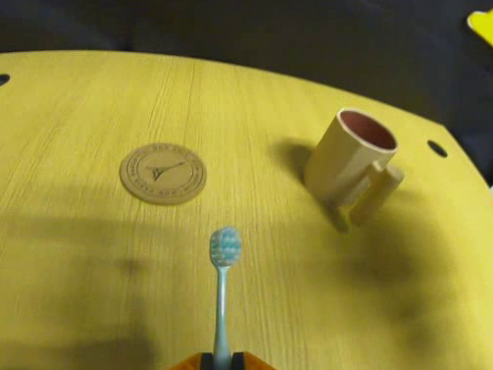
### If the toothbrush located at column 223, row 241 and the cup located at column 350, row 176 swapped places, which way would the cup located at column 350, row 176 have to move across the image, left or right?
left

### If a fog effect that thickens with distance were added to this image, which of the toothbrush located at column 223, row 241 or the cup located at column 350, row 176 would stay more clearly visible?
the toothbrush

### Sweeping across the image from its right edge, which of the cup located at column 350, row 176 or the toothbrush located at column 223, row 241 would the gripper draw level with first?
the cup

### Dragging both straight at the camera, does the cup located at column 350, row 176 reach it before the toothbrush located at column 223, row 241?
no

